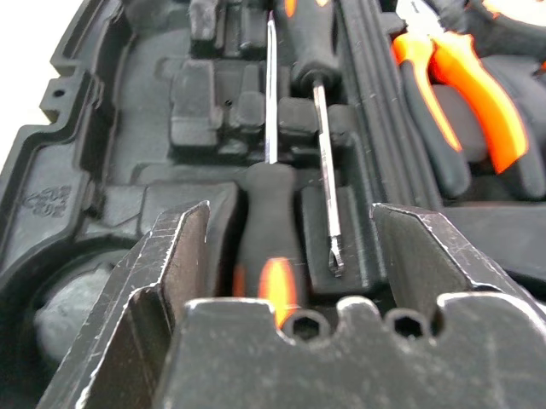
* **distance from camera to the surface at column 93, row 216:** 4.9 inches
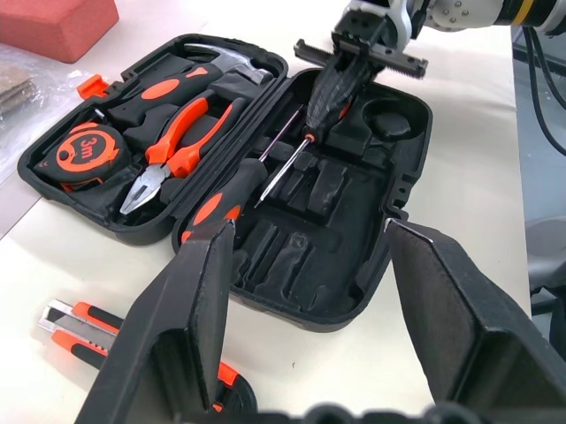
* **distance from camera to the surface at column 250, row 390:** 8.2 inches
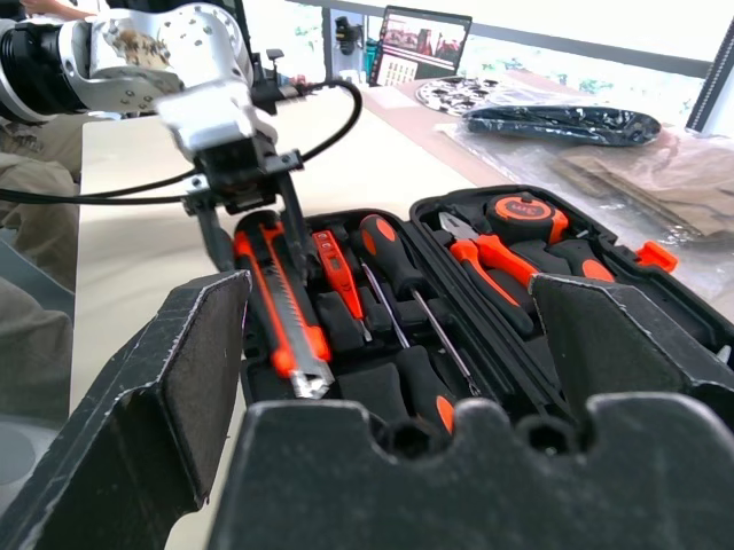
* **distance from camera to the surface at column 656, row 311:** 2.7 inches
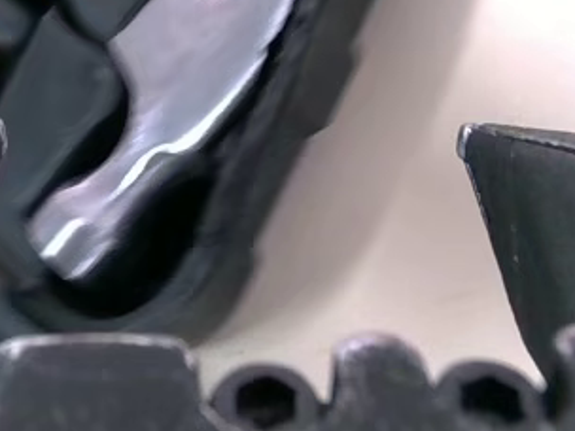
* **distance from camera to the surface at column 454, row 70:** 6.2 inches
